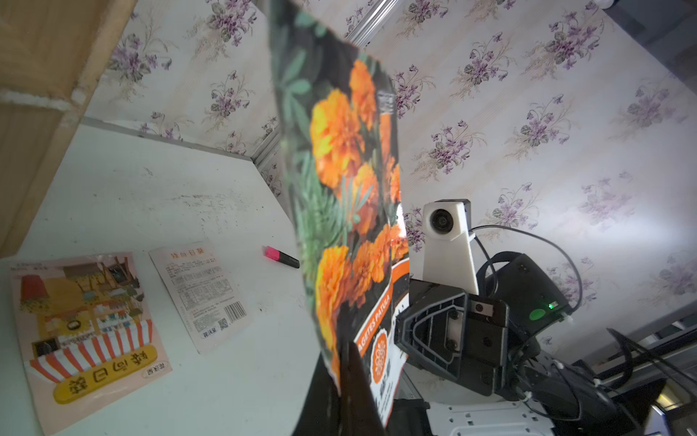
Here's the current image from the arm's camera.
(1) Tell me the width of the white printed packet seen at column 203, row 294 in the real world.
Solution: about 10.5cm
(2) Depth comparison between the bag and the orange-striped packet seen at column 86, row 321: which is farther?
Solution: the orange-striped packet
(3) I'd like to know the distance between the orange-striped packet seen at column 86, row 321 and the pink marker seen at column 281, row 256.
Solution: about 35.7cm
